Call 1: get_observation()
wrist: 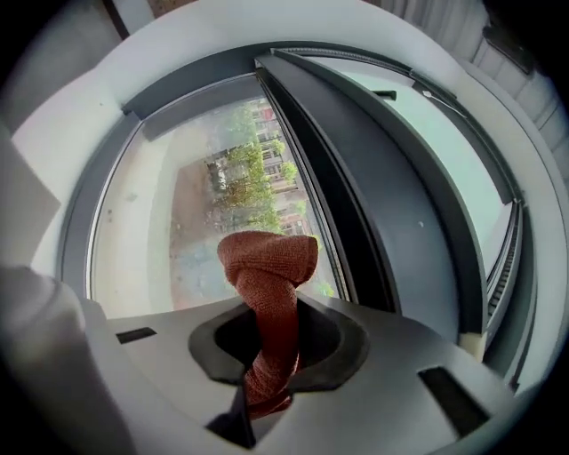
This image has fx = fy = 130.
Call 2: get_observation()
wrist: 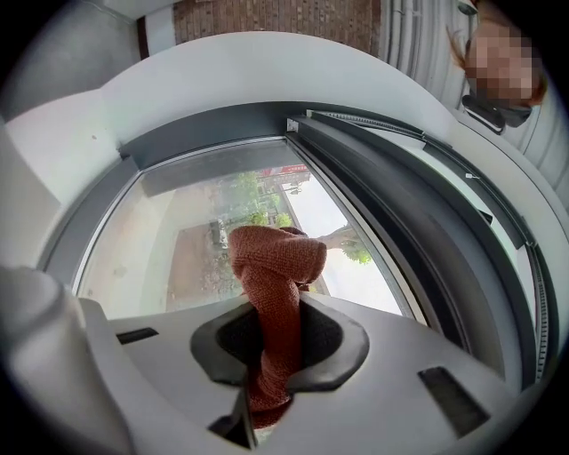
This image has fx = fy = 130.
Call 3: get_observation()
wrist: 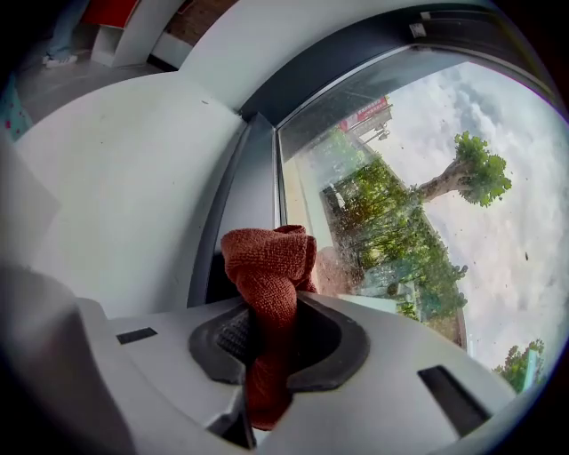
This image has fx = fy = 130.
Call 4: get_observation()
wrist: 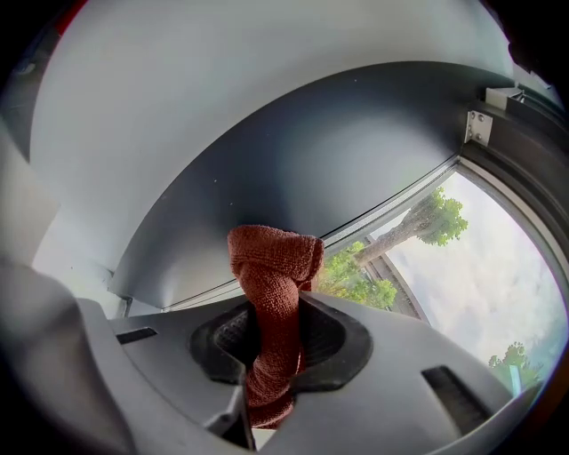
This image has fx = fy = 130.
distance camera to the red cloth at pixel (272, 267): 3.4 inches
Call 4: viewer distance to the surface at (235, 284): 6.3 inches
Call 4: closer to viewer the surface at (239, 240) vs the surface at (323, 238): the surface at (239, 240)
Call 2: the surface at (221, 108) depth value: 12.6 inches
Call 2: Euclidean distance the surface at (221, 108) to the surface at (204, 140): 4.7 inches
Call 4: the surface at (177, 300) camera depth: 6.9 inches
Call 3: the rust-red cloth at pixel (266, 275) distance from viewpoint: 3.0 inches
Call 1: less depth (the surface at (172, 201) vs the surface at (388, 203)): the surface at (388, 203)
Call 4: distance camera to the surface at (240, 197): 3.7 inches
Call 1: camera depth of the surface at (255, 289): 3.0 inches
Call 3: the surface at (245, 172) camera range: 6.7 inches
